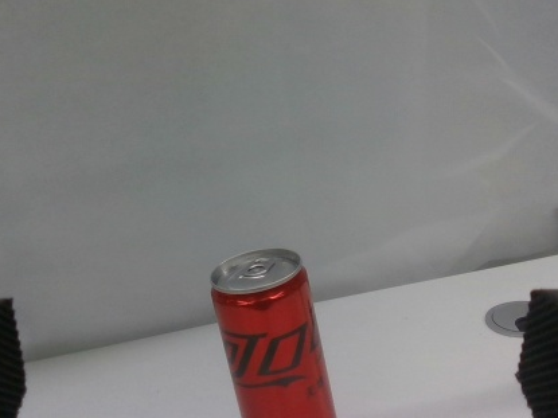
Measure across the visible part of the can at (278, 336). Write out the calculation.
Real span ~ 5.0 cm
Endpoints: (225, 348), (317, 329)
Span in the image = sqrt((317 - 225)**2 + (348 - 329)**2) = 94 px
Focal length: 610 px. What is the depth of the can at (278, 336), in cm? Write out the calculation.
Distance from the camera = focal length * real span / span in the image = 610 * 5.0 / 94 = 32.4 cm
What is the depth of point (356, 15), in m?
0.552
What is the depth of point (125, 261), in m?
0.601
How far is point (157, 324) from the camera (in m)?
0.622
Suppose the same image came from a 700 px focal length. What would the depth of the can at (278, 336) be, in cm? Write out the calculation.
Distance from the camera = focal length * real span / span in the image = 700 * 5.0 / 94 = 37.2 cm
